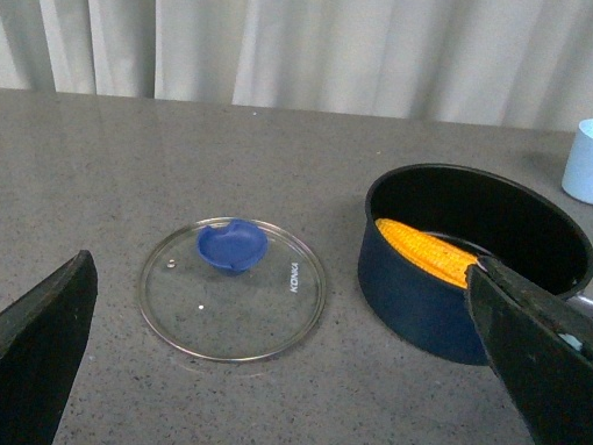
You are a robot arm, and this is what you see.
<question>width of the lid? (Unit: cm)</question>
<answer>12.1cm</answer>
<question>How far is the lid @ (233, 288) to the corn @ (427, 249)? (Unit: cm)</question>
<answer>17.0cm</answer>
<question>Who is nearer to the camera, the lid or the pot?</question>
<answer>the pot</answer>
